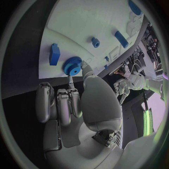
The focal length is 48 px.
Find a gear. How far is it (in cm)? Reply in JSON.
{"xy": [73, 65], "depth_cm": 11.6}
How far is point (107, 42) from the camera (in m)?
0.098
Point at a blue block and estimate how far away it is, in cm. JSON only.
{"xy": [54, 53], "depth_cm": 5.3}
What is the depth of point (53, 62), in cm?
6.2
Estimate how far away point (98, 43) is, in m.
0.073
